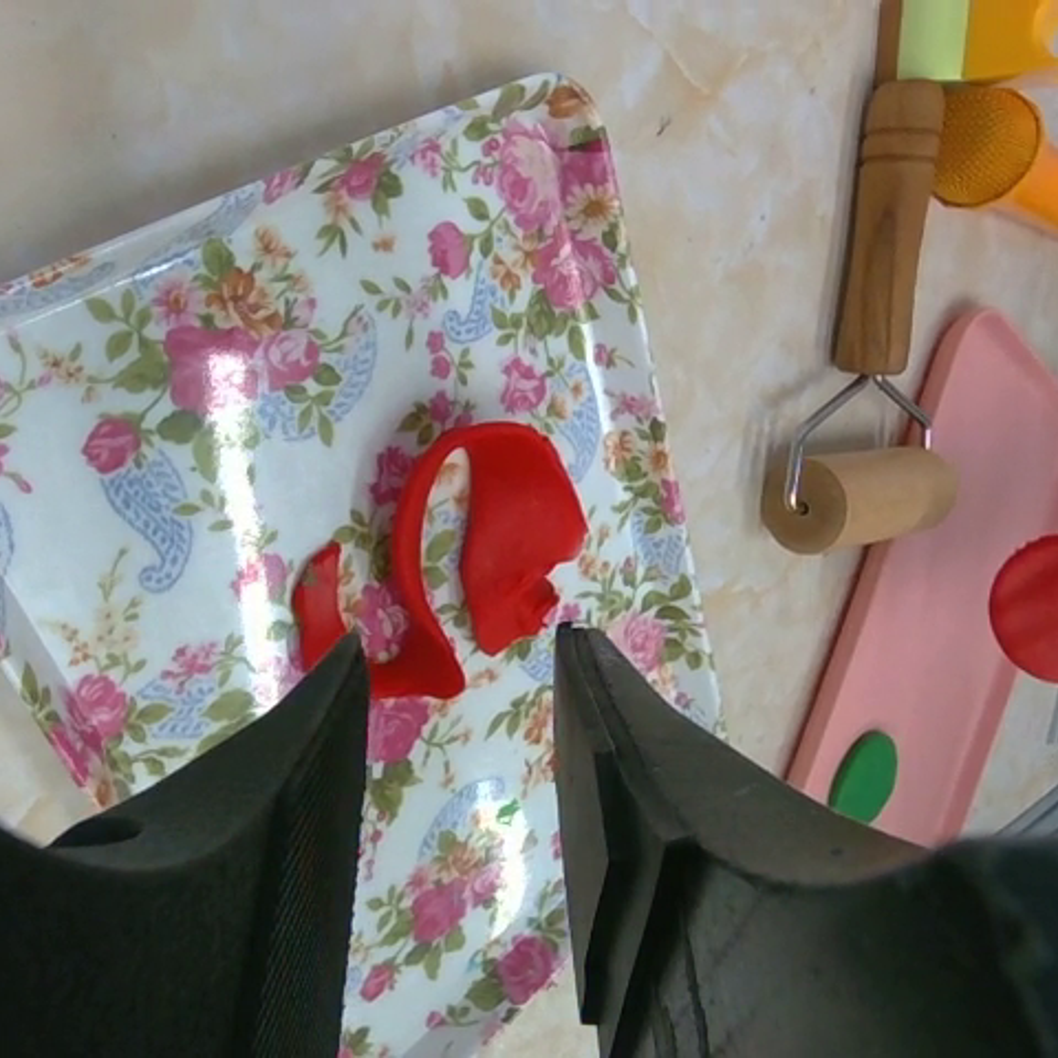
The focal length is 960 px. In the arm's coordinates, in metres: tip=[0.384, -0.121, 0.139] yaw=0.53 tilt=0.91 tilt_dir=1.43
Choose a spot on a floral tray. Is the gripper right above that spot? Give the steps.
Floral tray: at (157, 419)
Going straight down, the gripper lands at: (175, 529)
Gap right in the picture ≈ -0.004 m
Gap up in the picture ≈ 0.028 m
Picture right, in the arm's axes = (cos(yaw), sin(yaw)) = (cos(0.53), sin(0.53)) = (0.863, 0.506)
Picture up, in the arm's axes = (-sin(yaw), cos(yaw)) = (-0.506, 0.863)
Move = gap right · picture right + gap up · picture up = -0.004 · (0.863, 0.506) + 0.028 · (-0.506, 0.863) = (-0.018, 0.022) m
Goal = tip + move = (0.384, -0.121) + (-0.018, 0.022) = (0.366, -0.099) m
Distance to move = √((-0.018)² + 0.022²) = 0.028 m
Lined up (within 0.02 m)? 0.028 ≥ 0.02, so no
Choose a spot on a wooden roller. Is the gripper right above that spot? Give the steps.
Wooden roller: at (876, 494)
Going straight down, the gripper lands at: (175, 529)
Gap right in the picture ≈ 0.279 m
Gap up in the picture ≈ -0.014 m (measured in the arm's xy plane; from this camera angle, the point appears above the landing spot)
Picture right, in the arm's axes = (cos(yaw), sin(yaw)) = (cos(0.53), sin(0.53)) = (0.863, 0.506)
Picture up, in the arm's axes = (-sin(yaw), cos(yaw)) = (-0.506, 0.863)
Move = gap right · picture right + gap up · picture up = 0.279 · (0.863, 0.506) + (-0.014) · (-0.506, 0.863) = (0.248, 0.129) m
Goal = tip + move = (0.384, -0.121) + (0.248, 0.129) = (0.632, 0.008) m
Distance to move = √(0.248² + 0.129²) = 0.280 m
Lined up (within 0.02 m)? 0.280 ≥ 0.02, so no
